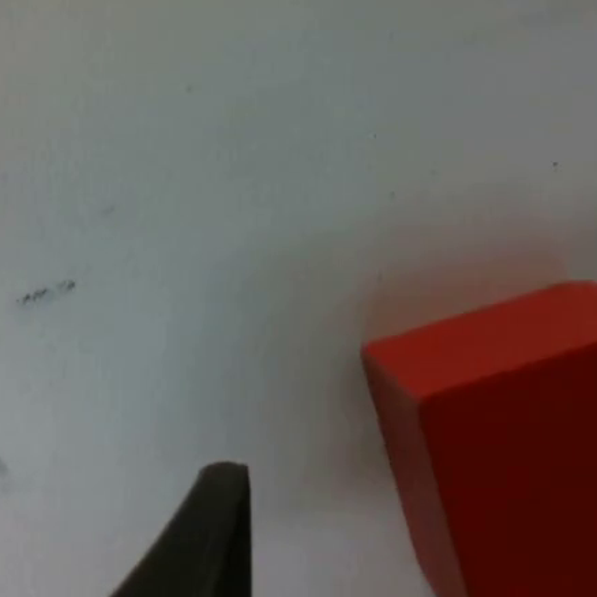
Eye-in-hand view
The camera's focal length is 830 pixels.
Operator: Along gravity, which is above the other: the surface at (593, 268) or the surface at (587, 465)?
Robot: The surface at (587, 465)
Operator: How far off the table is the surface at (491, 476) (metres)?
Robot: Around 0.048 metres
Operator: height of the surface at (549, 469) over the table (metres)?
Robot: Around 0.049 metres
